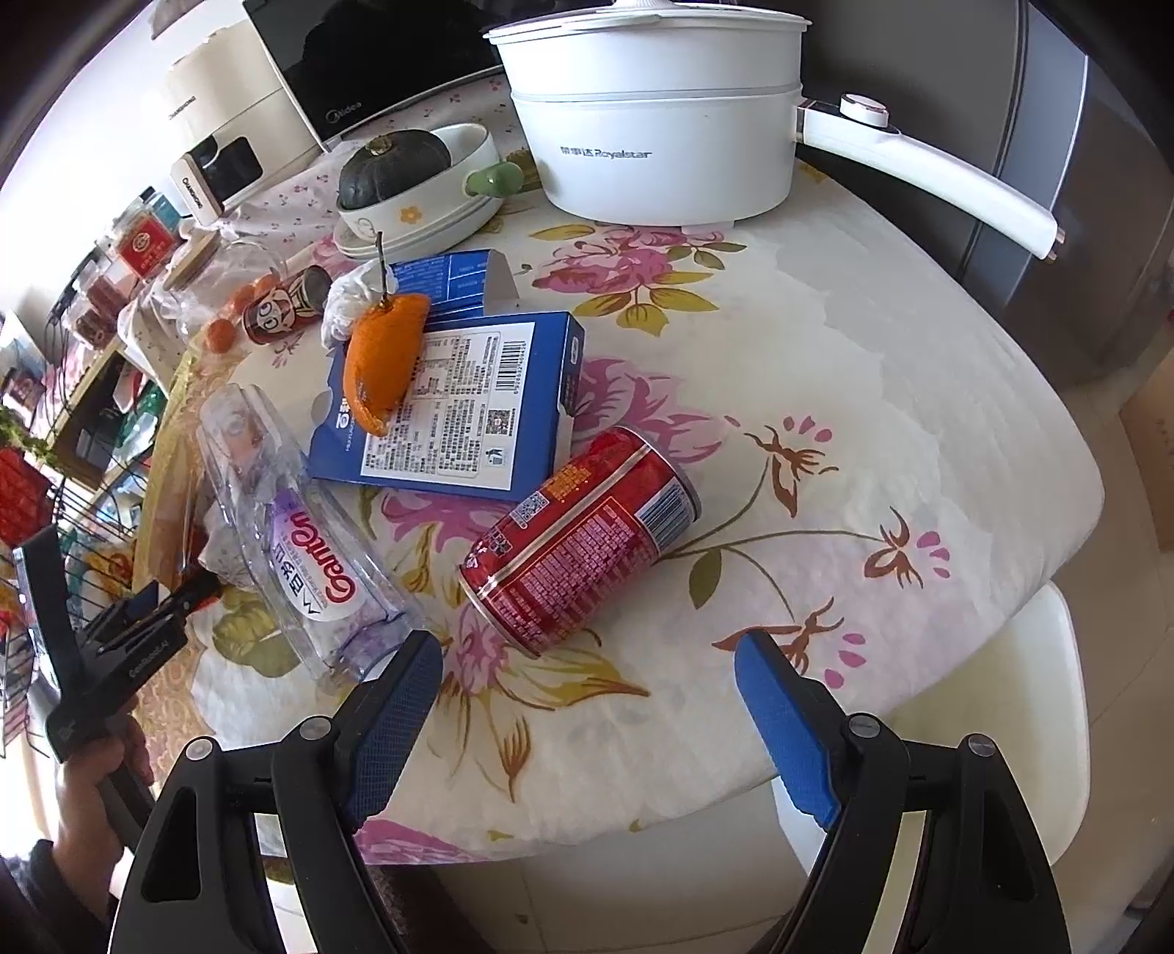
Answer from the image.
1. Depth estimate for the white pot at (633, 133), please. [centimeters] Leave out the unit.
20.3
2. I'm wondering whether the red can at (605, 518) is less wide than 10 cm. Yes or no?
yes
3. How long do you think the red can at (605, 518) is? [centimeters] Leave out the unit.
8.4
